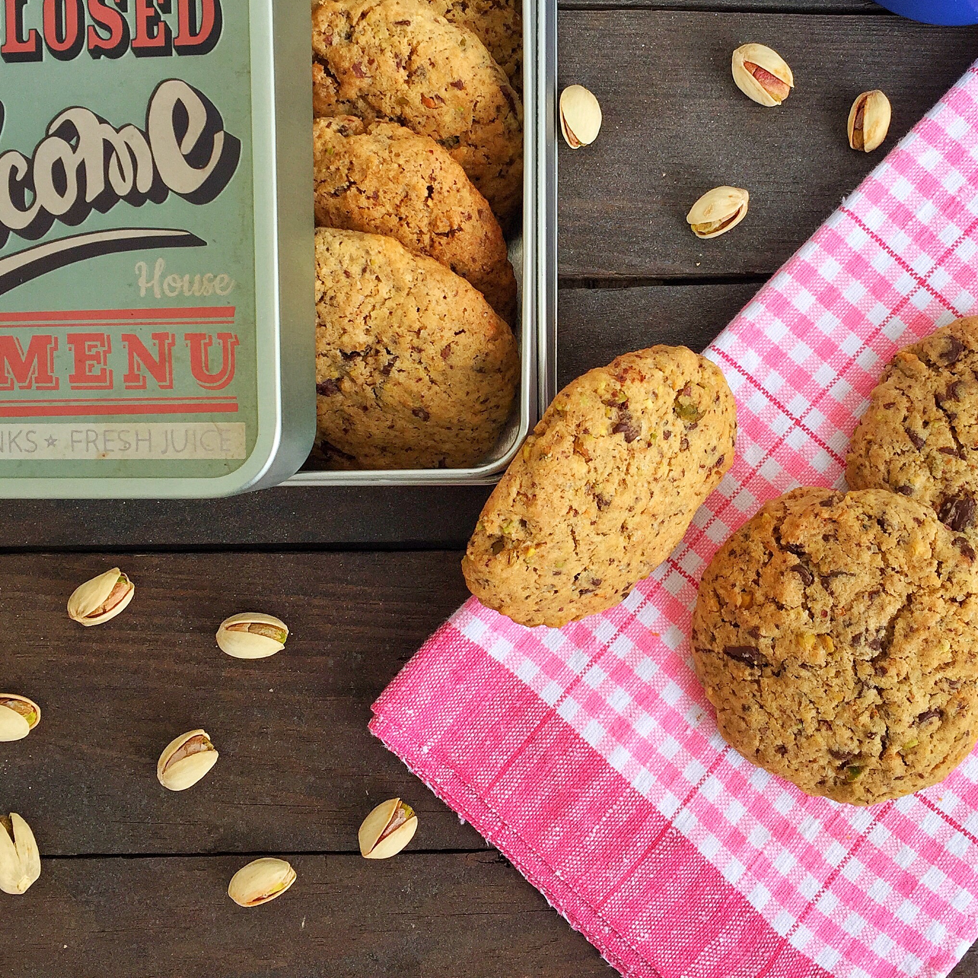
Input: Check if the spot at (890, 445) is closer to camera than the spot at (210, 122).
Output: no
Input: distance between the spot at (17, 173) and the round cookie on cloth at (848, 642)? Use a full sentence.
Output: The spot at (17, 173) and the round cookie on cloth at (848, 642) sit about 231 mm from each other.
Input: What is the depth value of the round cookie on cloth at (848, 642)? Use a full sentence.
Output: The round cookie on cloth at (848, 642) lies at roughly 313 mm from the camera.
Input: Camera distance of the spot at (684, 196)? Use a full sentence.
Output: The estimated depth of the spot at (684, 196) from the camera is 368 mm.
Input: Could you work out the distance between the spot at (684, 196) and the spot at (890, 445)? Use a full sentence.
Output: The straight-line distance between the spot at (684, 196) and the spot at (890, 445) is 98 mm.
